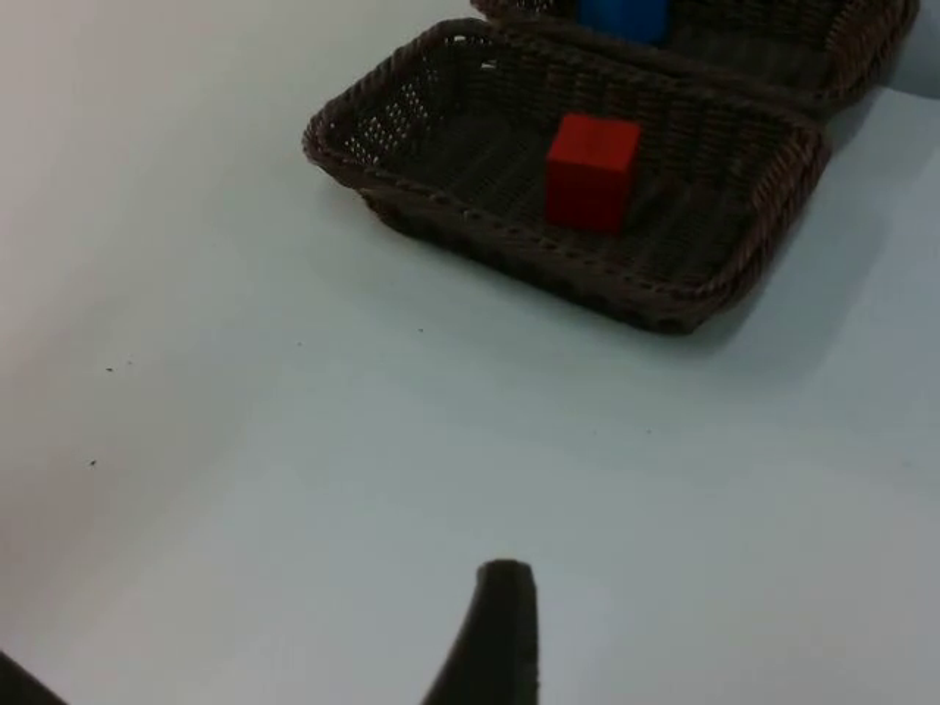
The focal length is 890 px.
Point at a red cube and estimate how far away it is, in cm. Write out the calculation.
Location: (591, 172)
Edges: (580, 230), (598, 116)
Size in the image = sqrt((598 - 580)^2 + (230 - 116)^2) = 115 px
Physical size ≈ 7.0 cm
Depth = focal length * physical size / size in the image = 890 * 7.0 / 115 = 54.2 cm
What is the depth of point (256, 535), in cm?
44.6
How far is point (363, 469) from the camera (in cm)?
47.0
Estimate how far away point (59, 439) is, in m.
0.489
